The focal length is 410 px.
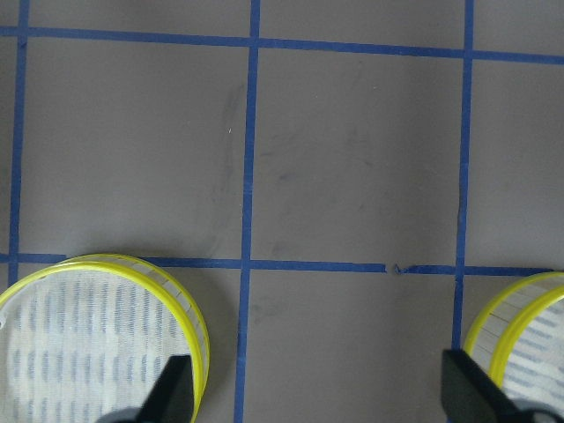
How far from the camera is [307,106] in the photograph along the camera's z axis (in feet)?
1.430

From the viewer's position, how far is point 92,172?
425 mm

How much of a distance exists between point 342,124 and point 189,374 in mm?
347

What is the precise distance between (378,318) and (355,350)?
0.043m

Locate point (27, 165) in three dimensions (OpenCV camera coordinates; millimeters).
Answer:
(-269, -45, 420)

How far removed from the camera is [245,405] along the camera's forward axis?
441mm

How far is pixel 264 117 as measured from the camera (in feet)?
1.423

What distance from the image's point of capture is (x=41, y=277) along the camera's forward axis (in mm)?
386

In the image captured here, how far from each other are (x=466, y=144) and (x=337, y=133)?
143 mm

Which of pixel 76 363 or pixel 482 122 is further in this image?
pixel 482 122

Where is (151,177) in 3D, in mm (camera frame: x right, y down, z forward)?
(-143, -33, 429)

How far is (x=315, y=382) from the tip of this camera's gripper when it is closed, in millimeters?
314

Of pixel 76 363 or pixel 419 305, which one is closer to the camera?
pixel 76 363

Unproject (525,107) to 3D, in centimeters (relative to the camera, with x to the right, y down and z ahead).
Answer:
(26.4, -11.3, 45.0)

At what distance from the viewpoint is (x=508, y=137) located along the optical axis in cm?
45.0

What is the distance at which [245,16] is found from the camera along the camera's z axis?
1.408 feet

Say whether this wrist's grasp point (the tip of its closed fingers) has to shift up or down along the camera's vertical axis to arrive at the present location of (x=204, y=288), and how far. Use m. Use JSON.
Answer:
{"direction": "down", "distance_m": 0.025}

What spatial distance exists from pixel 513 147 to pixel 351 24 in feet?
0.735

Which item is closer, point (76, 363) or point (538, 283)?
point (76, 363)

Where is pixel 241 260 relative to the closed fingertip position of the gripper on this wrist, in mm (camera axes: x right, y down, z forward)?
(-60, -5, 277)

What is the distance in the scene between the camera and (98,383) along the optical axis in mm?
404

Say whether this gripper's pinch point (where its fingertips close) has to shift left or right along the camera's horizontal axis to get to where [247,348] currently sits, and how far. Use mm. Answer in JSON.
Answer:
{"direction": "left", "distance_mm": 54}

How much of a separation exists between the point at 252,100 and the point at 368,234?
0.191m

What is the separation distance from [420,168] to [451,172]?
35 mm

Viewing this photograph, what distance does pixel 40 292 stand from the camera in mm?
396
